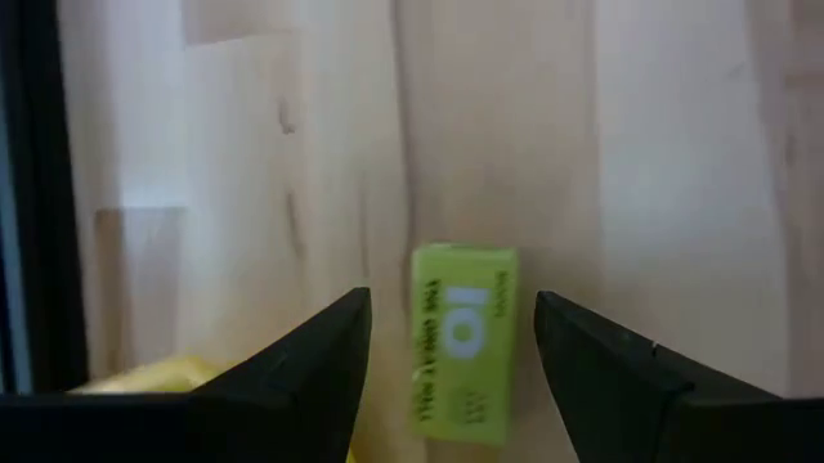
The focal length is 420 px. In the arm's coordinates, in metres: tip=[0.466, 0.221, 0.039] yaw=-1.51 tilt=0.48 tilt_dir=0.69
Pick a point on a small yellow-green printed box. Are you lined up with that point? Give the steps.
Small yellow-green printed box: at (465, 277)
Where the gripper would land: (455, 307)
Gap right in the picture ≈ 0.003 m
Gap up in the picture ≈ 0.008 m
Picture right, in the arm's axes = (cos(yaw), sin(yaw)) = (cos(-1.51), sin(-1.51)) = (0.061, -0.998)
Picture up, in the arm's axes = (-sin(yaw), cos(yaw)) = (0.998, 0.061)
Move = gap right · picture right + gap up · picture up = 0.003 · (0.061, -0.998) + 0.008 · (0.998, 0.061) = (0.008, -0.003) m
Goal = tip + move = (0.466, 0.221) + (0.008, -0.003) = (0.474, 0.218) m
Distance to move = √(0.008² + (-0.003)²) = 0.009 m
Lined up (within 0.02 m)? 0.009 < 0.02, so yes
